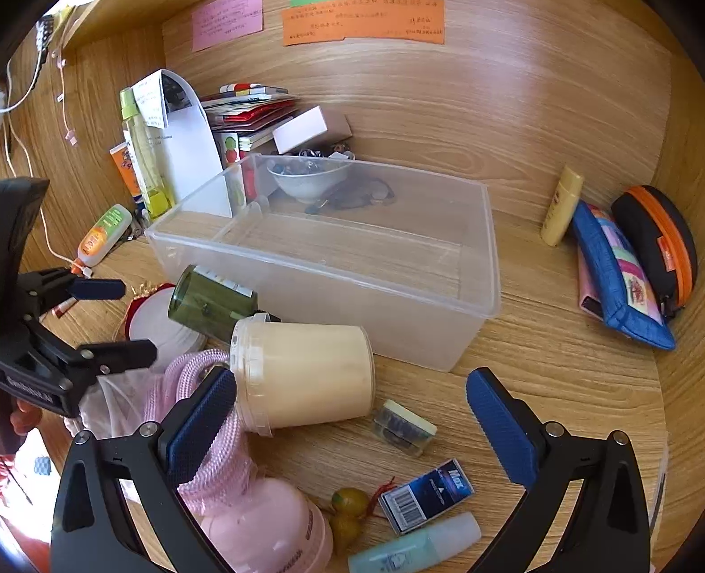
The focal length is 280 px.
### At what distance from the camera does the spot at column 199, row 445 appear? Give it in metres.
0.067 m

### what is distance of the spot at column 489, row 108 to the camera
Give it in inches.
9.7 in

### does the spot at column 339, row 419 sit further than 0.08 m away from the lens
Yes

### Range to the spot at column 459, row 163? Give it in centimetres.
30.8 cm

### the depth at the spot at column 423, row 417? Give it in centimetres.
15.6 cm

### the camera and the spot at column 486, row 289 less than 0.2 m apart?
Yes

